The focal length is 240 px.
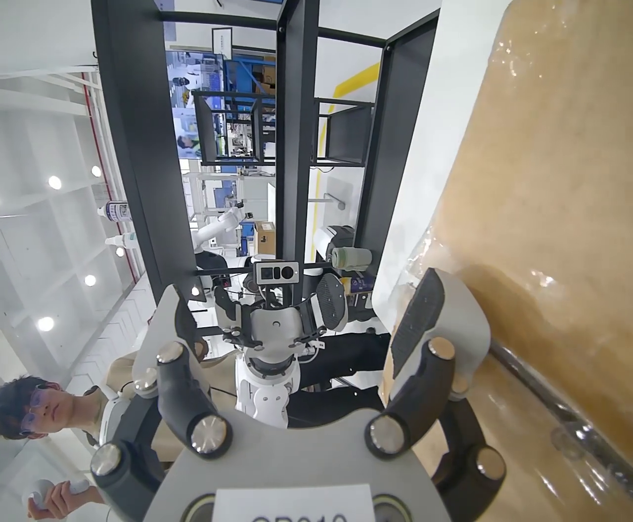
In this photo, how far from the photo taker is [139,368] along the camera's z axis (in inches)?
3.09

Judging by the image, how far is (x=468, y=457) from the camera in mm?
62

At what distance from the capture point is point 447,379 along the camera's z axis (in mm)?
66

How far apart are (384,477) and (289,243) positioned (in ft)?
2.002

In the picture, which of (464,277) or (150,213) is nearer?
(464,277)

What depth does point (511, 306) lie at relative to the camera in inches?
3.23

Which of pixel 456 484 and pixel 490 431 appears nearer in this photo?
pixel 456 484

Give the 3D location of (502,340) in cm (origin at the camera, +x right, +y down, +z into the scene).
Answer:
(7.0, 2.9, 8.6)

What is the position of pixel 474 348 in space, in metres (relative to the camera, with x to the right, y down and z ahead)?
(0.051, 0.028, 0.074)

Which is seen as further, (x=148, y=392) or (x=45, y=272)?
(x=45, y=272)

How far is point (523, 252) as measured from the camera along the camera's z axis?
77 millimetres

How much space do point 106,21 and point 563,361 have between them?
612mm

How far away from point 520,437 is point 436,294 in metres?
0.059

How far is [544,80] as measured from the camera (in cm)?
6.3

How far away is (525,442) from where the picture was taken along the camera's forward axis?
77mm

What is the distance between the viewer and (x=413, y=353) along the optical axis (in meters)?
0.074

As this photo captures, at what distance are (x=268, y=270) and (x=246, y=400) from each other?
186 millimetres
